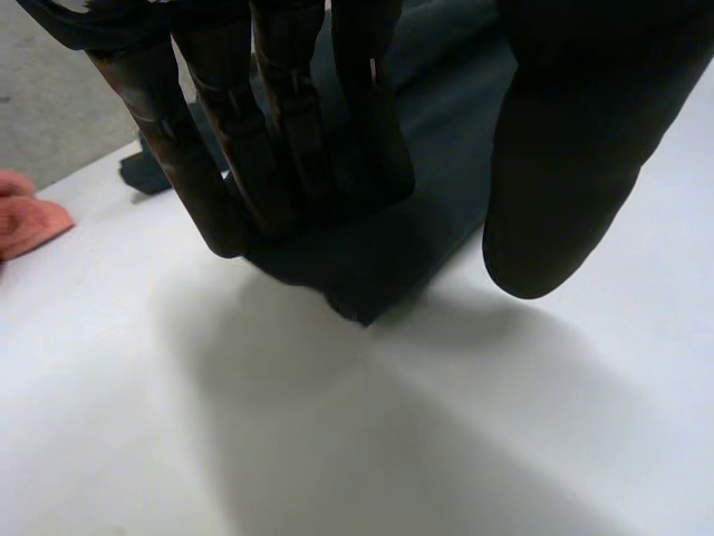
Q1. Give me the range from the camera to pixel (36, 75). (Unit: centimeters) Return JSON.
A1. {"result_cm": 50.9}

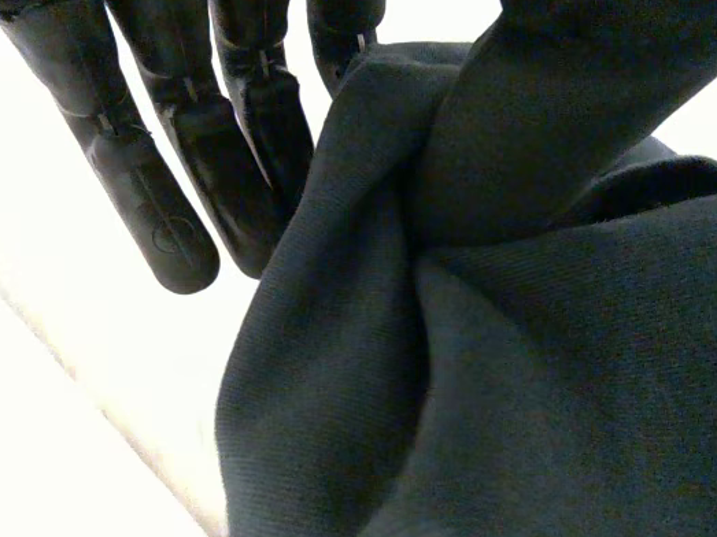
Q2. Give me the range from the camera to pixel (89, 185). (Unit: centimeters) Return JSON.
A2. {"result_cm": 47.5}

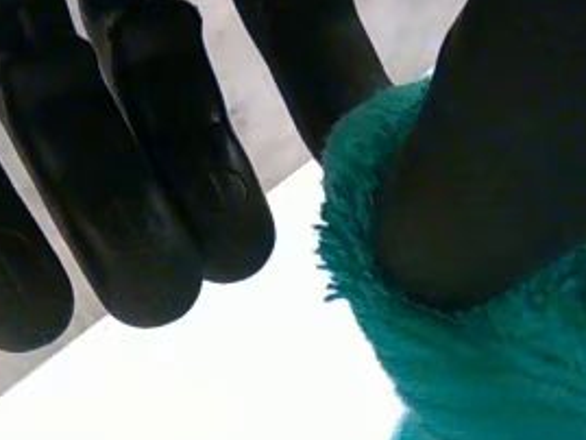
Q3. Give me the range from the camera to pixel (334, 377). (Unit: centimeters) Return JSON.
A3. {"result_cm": 42.0}

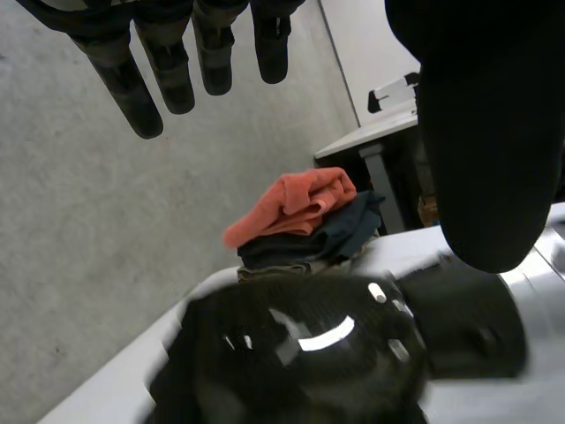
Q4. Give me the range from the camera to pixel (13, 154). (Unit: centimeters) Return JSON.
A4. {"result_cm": 61.0}

